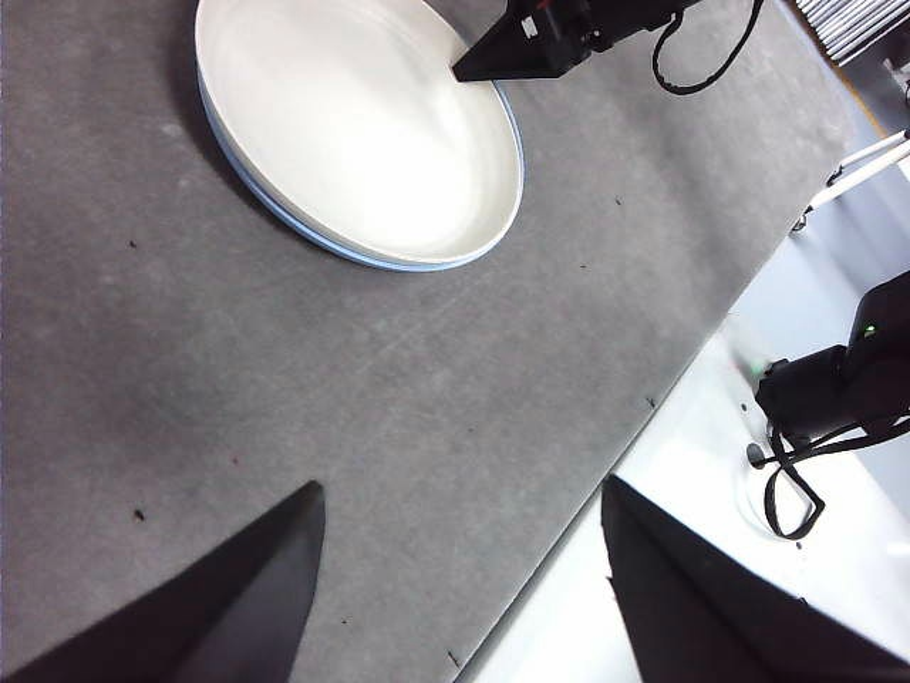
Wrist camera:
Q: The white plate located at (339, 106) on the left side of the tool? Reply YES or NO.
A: YES.
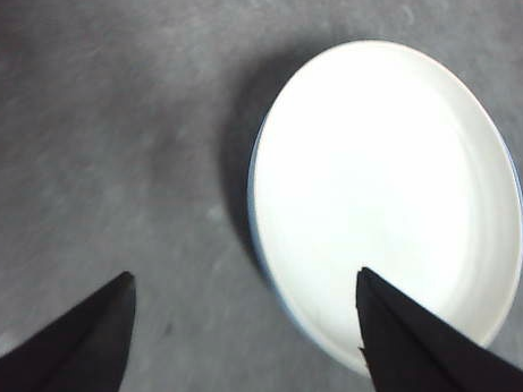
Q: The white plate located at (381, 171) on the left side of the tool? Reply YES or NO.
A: NO.
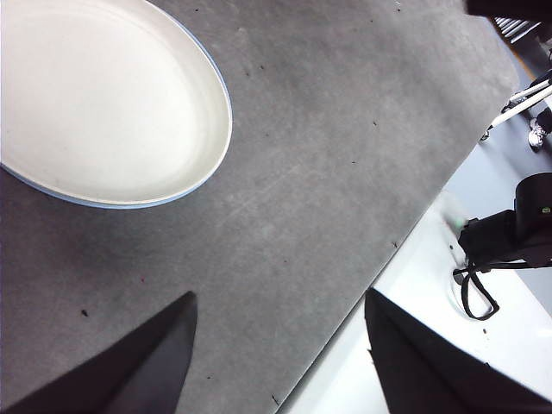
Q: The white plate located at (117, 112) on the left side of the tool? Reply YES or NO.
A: YES.
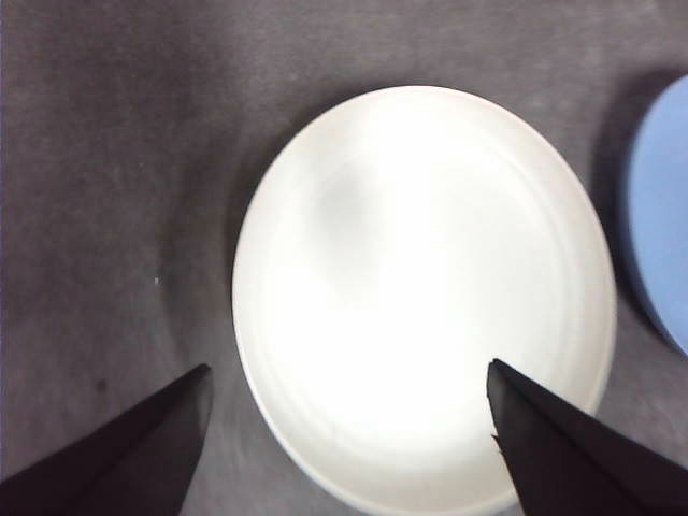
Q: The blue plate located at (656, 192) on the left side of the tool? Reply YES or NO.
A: NO.
